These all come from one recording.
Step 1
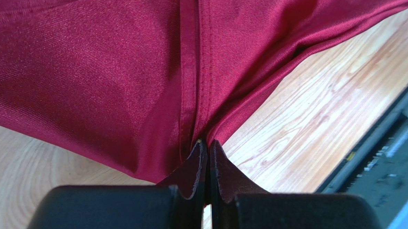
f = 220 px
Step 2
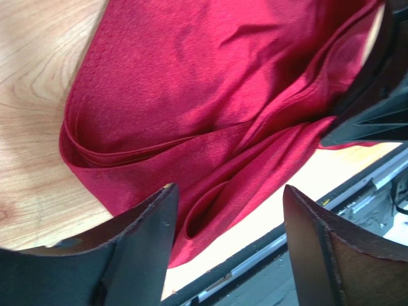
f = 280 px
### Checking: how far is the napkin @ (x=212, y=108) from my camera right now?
18.3 cm

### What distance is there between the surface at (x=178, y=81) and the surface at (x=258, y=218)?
14.2 cm

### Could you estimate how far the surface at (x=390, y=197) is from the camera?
38.8 cm

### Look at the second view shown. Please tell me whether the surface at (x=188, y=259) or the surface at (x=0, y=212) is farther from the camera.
the surface at (x=188, y=259)

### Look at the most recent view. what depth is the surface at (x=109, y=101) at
15.0 cm

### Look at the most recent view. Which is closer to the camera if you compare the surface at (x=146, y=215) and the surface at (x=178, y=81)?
the surface at (x=146, y=215)

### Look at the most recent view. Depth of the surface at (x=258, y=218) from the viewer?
24.3 cm

